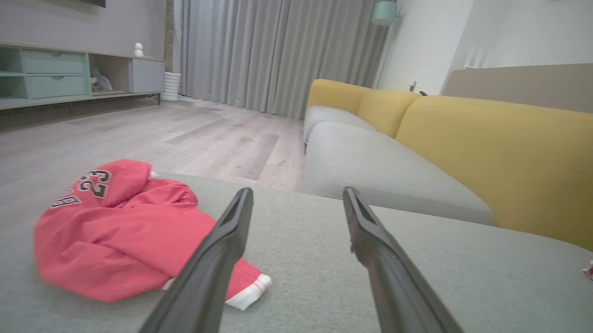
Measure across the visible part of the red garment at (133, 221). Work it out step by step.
Physical span ≈ 16.1 cm
Edge pixels: (60, 287), (178, 182)
Span in the image = √((178 − 60)² + (287 − 182)²) = 158 px
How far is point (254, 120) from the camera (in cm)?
284.0
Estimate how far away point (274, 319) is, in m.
0.19
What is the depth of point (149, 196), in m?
0.27
